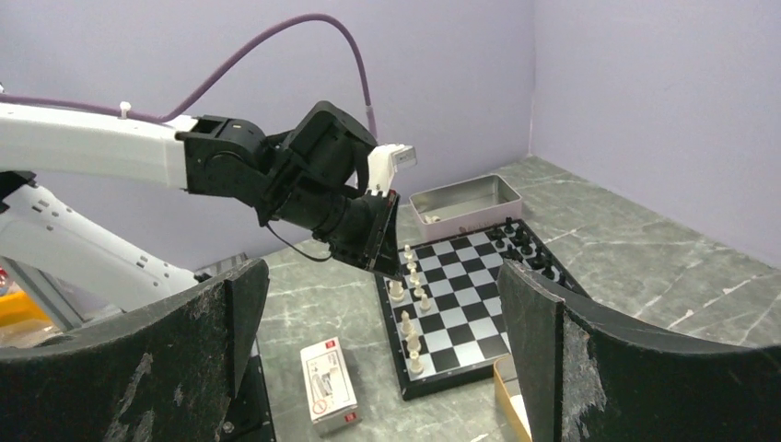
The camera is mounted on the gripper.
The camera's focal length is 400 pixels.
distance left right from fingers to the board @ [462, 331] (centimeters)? right: 9.2
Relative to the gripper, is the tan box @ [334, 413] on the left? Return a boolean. True
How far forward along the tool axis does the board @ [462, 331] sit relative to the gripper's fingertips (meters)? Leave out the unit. 0.148
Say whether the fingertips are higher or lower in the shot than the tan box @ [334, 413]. Higher
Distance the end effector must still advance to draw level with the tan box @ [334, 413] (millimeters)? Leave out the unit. 39
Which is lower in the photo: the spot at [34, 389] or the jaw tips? The spot at [34, 389]
